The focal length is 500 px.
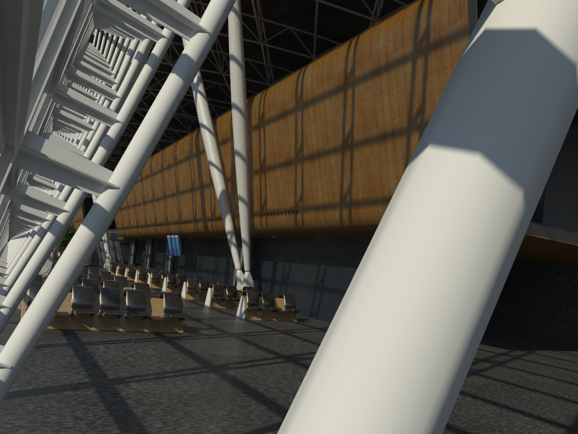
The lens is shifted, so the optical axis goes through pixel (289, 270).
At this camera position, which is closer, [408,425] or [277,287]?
[408,425]

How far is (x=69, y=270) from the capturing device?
2.76 meters

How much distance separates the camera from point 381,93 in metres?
12.5

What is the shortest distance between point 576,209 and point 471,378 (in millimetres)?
13940

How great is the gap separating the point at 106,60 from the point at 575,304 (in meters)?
21.0

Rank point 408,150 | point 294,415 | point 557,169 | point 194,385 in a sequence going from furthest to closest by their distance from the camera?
point 557,169 > point 408,150 > point 194,385 > point 294,415

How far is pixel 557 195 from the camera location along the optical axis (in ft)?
67.3

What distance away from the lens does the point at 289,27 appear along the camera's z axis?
32.5m

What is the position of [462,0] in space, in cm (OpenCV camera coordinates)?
(352, -549, 1011)

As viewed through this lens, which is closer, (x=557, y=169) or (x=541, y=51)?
(x=541, y=51)

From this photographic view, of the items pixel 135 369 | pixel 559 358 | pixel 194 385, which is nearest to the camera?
pixel 194 385

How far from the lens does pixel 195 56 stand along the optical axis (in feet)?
9.98

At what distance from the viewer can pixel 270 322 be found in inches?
606

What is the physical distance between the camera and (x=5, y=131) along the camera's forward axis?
7.56 ft

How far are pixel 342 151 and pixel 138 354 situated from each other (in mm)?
8715

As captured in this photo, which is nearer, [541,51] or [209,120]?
[541,51]

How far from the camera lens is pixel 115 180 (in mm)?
2870

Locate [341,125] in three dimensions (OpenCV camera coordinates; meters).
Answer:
(1.49, -4.16, 14.19)

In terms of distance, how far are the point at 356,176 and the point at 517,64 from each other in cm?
1380

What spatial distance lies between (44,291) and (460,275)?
273cm

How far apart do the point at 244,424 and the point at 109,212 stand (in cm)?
312

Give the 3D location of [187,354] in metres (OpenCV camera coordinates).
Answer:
(-1.80, 1.46, 8.78)

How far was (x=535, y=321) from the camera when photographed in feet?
73.8
